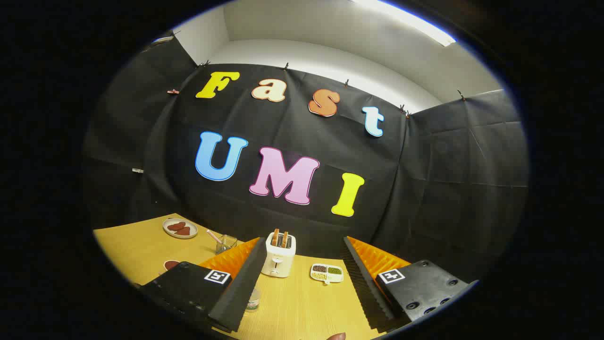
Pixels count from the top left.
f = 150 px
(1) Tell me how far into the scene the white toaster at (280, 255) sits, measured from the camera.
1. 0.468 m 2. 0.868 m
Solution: 1. 0.468 m
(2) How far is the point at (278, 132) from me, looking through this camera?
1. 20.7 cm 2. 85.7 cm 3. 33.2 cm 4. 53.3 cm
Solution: 2. 85.7 cm
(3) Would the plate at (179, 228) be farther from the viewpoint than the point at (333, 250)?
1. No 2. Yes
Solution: 1. No
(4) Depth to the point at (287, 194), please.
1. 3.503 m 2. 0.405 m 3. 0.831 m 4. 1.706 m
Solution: 3. 0.831 m
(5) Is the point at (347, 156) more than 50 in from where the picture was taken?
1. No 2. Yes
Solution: 1. No
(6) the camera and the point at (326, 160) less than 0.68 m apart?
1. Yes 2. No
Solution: 2. No
